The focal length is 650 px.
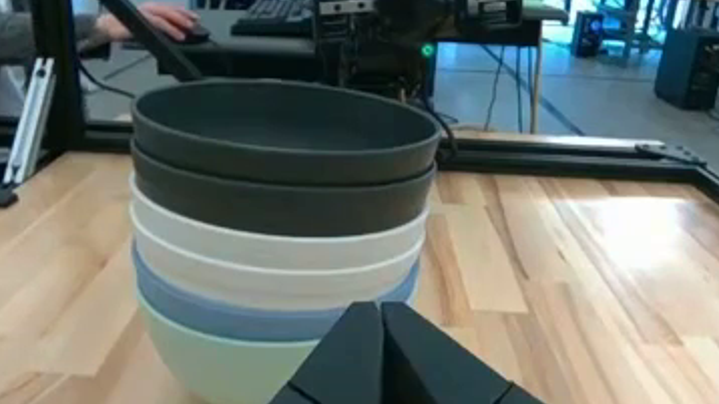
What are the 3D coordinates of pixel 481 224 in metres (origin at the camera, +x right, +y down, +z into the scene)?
(0.113, 0.021, 0.619)

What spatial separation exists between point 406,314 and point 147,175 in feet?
0.61

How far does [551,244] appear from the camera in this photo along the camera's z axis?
58.4cm

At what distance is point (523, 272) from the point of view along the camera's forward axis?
529 millimetres

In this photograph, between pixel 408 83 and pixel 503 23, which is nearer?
pixel 503 23

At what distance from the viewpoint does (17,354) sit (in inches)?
15.04

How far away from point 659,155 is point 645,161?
0.03 m

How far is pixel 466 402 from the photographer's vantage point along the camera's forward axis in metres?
0.07

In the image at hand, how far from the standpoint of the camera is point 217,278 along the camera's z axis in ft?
0.85

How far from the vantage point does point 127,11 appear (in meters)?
0.71

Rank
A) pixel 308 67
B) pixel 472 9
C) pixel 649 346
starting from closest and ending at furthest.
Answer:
pixel 649 346 → pixel 472 9 → pixel 308 67

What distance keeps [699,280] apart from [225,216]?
0.43m

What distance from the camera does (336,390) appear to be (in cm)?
7.3

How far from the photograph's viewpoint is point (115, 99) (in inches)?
36.81

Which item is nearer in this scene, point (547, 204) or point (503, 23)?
point (503, 23)

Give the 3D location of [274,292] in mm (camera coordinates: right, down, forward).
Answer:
(-35, 37, 262)

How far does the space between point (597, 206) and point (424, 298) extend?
29.0 centimetres

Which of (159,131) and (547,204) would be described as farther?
(547,204)

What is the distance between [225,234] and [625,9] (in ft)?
17.67

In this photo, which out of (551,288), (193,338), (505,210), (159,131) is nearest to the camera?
(159,131)

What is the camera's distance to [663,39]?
508.6 centimetres

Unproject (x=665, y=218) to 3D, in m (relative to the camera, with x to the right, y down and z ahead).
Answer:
(0.302, 0.016, 0.658)

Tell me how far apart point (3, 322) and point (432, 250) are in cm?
33.3
